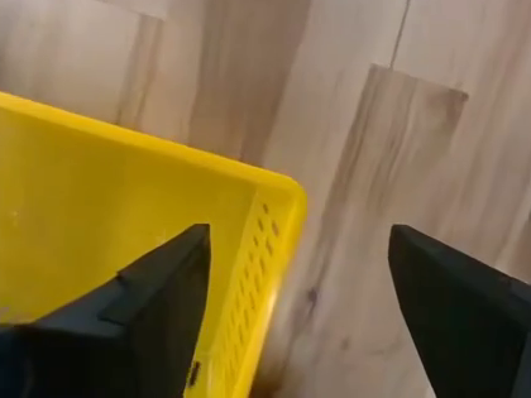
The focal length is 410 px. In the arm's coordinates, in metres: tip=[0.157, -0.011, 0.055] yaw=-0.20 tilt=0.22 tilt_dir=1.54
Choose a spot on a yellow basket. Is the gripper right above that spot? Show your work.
Yellow basket: pixel (52, 221)
Where the gripper would land: (298, 193)
Error right in the image ~ -0.115 m
Error up in the image ~ -0.013 m
Image right, in the arm's axes = (cos(yaw), sin(yaw)) = (cos(-0.20), sin(-0.20)) = (0.980, -0.199)
Image up, in the arm's axes = (-sin(yaw), cos(yaw)) = (0.199, 0.980)
Move = error right * image right + error up * image up = -0.115 * (0.980, -0.199) + (-0.013) * (0.199, 0.980) = (-0.115, 0.010) m
Target = tip + move = (0.157, -0.011) + (-0.115, 0.010) = (0.042, -0.001) m
Distance to move = sqrt((-0.115)**2 + 0.010**2) = 0.115 m
Lined up (within 0.02 m)? 0.115 >= 0.02, so no
